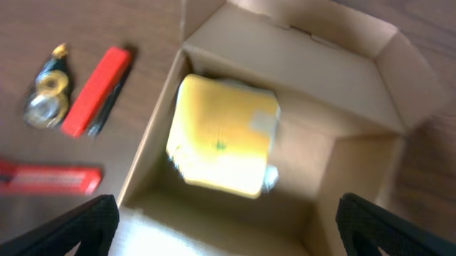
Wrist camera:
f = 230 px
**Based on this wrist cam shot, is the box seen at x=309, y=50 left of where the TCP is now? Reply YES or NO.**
NO

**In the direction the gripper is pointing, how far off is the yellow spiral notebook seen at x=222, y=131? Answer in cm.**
Approximately 9.4 cm.

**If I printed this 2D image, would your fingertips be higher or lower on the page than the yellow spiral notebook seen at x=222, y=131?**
The fingertips are lower in the 2D image.

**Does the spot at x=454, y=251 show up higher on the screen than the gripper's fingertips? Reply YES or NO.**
NO.

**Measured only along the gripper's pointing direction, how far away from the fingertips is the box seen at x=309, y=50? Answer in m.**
0.183 m ahead.

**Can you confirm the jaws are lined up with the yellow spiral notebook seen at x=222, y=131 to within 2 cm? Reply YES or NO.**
YES

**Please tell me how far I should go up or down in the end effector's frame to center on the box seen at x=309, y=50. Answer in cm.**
You'd move 4.4 cm up.

